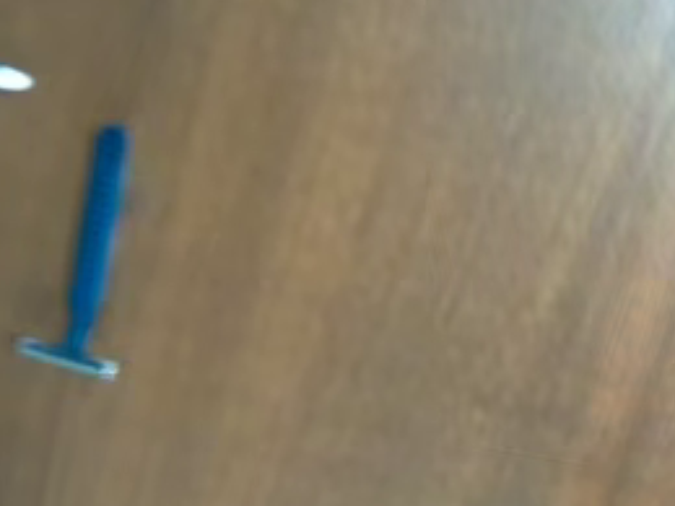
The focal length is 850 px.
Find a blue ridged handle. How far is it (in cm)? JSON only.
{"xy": [107, 182], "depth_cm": 37.4}
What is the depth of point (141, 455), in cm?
40.5
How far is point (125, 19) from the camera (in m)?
0.358
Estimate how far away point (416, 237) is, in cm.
36.3
